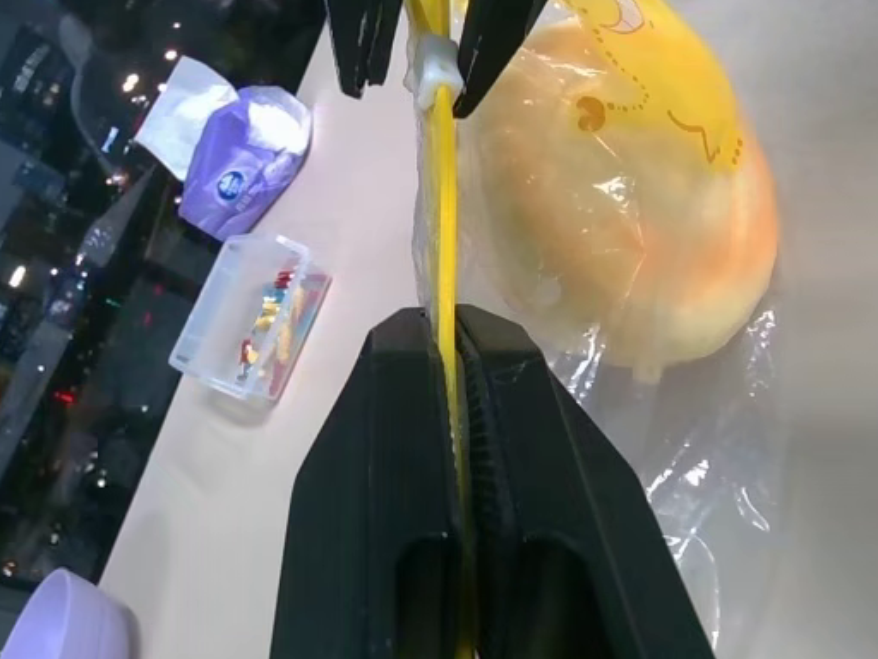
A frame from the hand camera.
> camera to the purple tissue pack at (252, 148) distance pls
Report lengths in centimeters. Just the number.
53.3
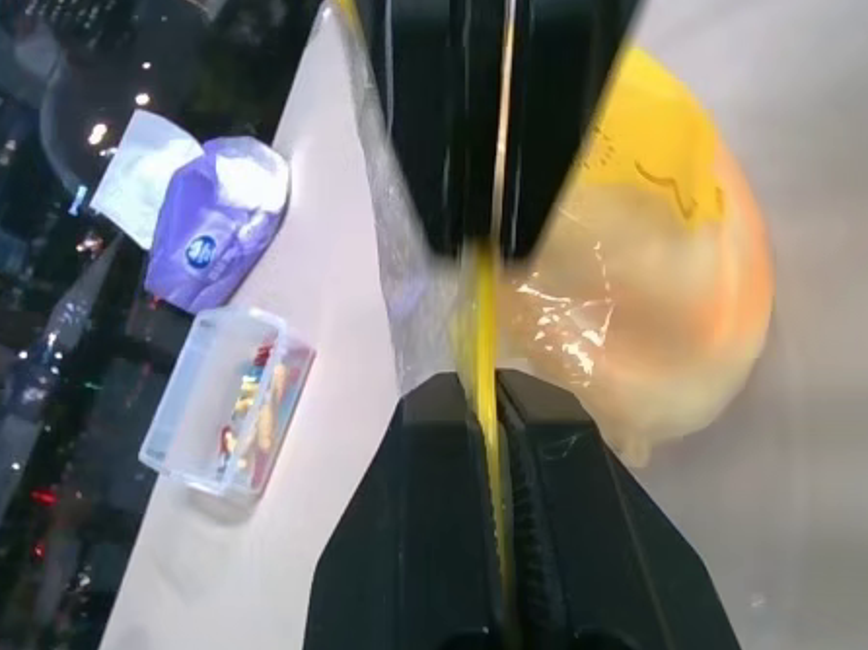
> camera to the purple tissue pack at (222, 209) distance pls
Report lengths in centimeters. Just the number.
53.4
